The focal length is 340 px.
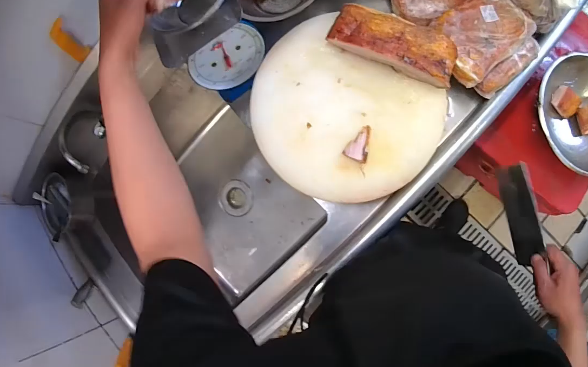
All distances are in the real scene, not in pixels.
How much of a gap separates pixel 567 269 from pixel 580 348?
0.464 ft

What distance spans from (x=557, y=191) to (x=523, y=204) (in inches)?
19.97

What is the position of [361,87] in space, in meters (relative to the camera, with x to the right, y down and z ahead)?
(0.124, -0.179, 0.596)

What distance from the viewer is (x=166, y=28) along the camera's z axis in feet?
1.572

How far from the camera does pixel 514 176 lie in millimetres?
466

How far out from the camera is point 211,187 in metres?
1.219

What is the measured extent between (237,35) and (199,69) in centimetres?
10.5

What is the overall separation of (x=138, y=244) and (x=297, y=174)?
0.325 meters

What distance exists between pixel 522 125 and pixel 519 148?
0.234 ft

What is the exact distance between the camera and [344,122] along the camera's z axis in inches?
23.46

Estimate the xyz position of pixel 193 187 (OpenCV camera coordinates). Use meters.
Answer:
(-0.375, 0.024, 1.211)

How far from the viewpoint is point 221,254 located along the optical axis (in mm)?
1126

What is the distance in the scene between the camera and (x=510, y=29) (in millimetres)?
478

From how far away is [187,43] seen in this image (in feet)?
1.675

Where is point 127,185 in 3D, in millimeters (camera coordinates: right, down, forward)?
(-197, 10, 359)

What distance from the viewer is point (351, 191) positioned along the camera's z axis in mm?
590

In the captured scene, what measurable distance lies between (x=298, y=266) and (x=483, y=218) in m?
1.031

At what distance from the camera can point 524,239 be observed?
475mm
